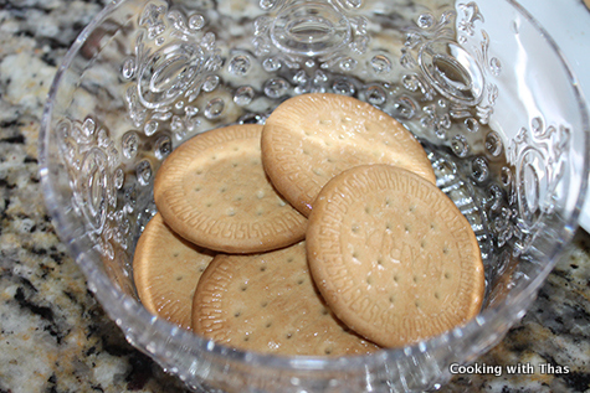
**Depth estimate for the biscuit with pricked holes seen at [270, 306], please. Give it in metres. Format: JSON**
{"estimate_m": 0.282}

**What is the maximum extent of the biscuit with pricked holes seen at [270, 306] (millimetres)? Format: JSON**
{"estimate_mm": 62}

